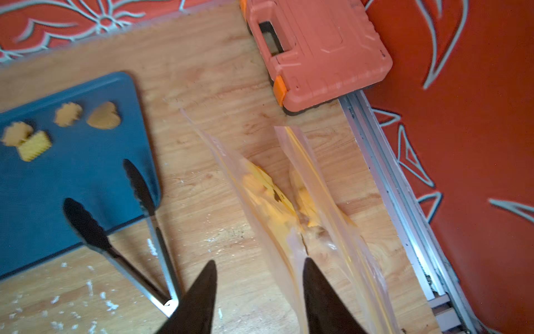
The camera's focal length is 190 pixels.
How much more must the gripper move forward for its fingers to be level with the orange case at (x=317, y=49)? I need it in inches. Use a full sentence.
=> In the pointing direction, the distance still to close between the jaws and the orange case is 11.8 inches.
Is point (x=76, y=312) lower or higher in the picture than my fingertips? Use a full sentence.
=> In the picture, point (x=76, y=312) appears lower than the fingertips.
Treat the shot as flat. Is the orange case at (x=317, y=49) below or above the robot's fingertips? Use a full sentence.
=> The orange case at (x=317, y=49) appears above the robot's fingertips in the shot.
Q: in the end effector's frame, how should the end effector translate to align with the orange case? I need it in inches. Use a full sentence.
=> To point right at the orange case, I need to shift 3.6 inches right and 4.2 inches up.
